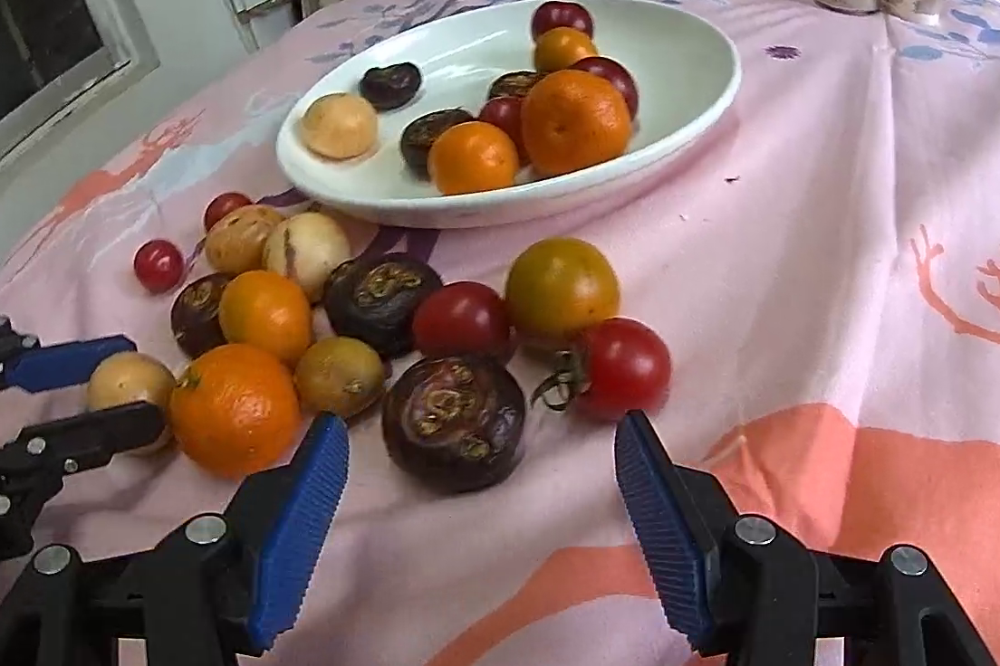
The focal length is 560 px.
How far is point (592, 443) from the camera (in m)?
0.150
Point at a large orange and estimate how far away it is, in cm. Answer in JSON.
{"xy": [235, 404], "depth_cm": 15.2}
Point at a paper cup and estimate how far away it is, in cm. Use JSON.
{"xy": [915, 4], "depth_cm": 32.3}
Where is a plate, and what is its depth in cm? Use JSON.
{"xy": [684, 65], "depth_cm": 28.3}
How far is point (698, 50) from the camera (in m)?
0.280
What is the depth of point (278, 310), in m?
0.191
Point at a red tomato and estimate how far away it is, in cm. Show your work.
Location: (462, 318)
Edge pixels: (413, 318), (509, 320)
Apparent size = √((509 - 413)² + (320 - 318)²) = 96 px
True size ≈ 3.0 cm
Depth = focal length · true size / apparent size = 560 · 3.0 / 96 = 17.5 cm
